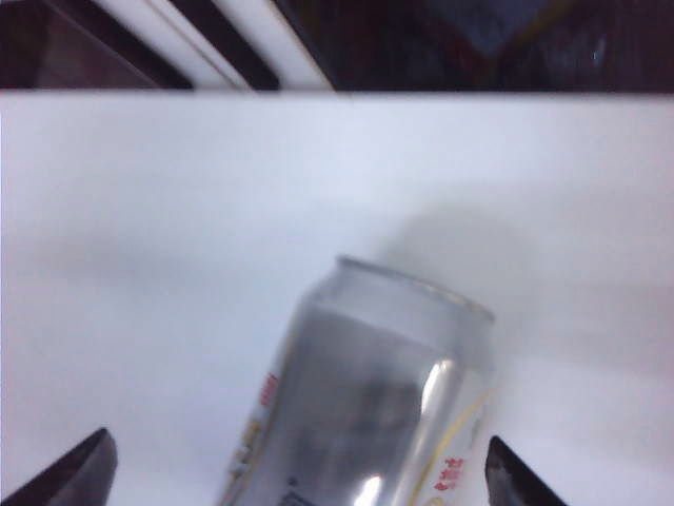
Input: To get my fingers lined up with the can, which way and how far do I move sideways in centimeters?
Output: Right 1.5 cm
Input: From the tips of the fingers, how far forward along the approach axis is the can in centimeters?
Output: 2.0 cm
